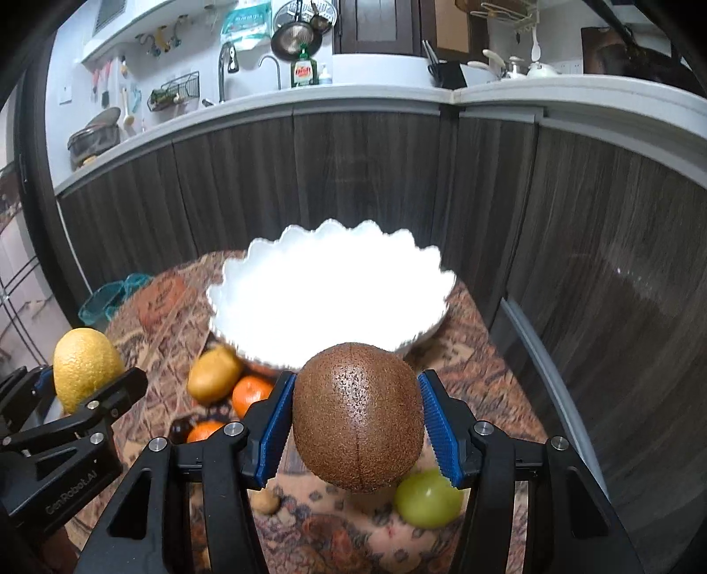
point (147, 295) behind point (409, 424) (depth) (cm): 29.8
measured depth of the kiwi at (356, 415) (cm): 8.6
viewer distance to point (404, 260) (cm): 37.1
point (535, 385) camera depth (cm): 35.6
farther from lens, point (512, 217) or point (141, 272): point (141, 272)
